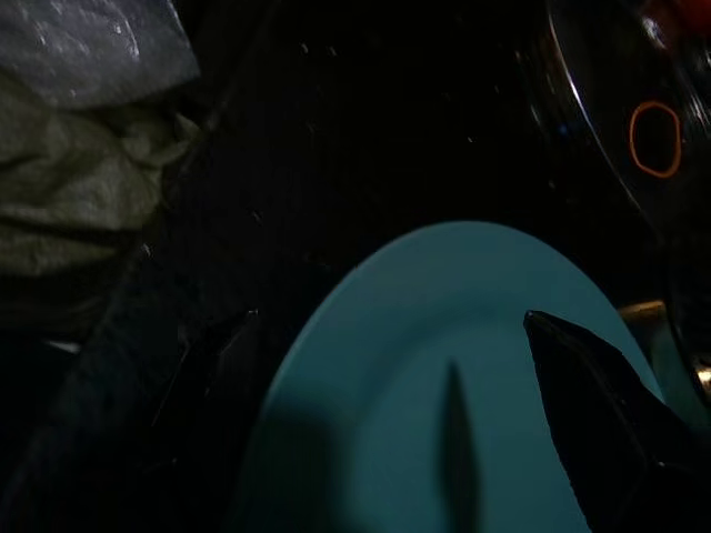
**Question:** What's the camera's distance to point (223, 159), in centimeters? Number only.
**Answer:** 13.8

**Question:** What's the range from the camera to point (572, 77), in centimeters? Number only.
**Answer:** 26.3

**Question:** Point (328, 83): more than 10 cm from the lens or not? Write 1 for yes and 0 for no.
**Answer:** 1

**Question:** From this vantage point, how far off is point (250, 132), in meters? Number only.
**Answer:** 0.146

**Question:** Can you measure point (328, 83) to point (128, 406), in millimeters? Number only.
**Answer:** 127

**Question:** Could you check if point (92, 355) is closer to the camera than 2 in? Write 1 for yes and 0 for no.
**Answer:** 0

